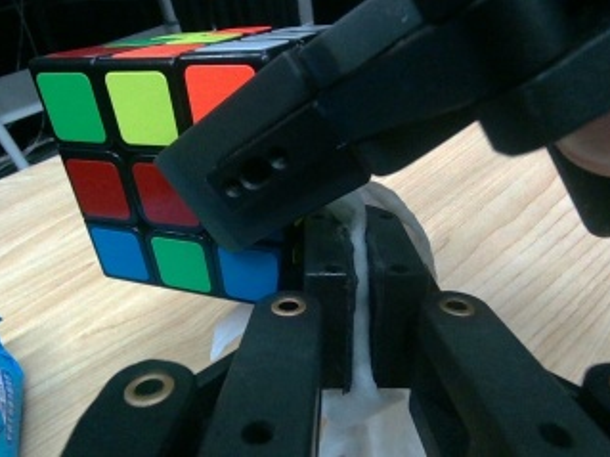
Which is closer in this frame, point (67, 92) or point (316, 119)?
point (316, 119)

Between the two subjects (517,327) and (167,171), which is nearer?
(167,171)

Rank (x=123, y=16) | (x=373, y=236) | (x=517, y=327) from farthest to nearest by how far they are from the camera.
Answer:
(x=123, y=16) > (x=517, y=327) > (x=373, y=236)

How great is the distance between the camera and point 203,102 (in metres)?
0.067

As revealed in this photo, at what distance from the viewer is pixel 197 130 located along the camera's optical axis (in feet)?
0.198

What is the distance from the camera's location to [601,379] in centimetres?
6.2

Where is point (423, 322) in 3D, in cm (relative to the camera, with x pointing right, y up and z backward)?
(2.2, -1.8, -7.8)

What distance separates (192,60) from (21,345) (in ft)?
0.756

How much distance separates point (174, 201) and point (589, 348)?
18.9 centimetres

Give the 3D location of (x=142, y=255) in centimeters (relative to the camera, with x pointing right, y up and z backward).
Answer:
(-3.5, -0.6, -9.0)

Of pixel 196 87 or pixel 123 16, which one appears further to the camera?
pixel 123 16

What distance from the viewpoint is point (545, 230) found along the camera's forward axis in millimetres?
237

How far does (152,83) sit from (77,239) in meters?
0.265

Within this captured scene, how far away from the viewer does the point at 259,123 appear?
5.5cm

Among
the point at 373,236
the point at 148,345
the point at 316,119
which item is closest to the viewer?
the point at 316,119

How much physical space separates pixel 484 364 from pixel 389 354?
28 millimetres

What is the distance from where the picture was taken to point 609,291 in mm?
200

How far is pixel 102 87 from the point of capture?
71 millimetres

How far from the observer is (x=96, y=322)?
232 mm

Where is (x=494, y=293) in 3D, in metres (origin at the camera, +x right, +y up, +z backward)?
(0.096, -0.033, -0.208)

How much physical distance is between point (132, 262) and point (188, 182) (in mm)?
40

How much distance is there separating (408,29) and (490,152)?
297mm

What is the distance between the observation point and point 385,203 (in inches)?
4.76
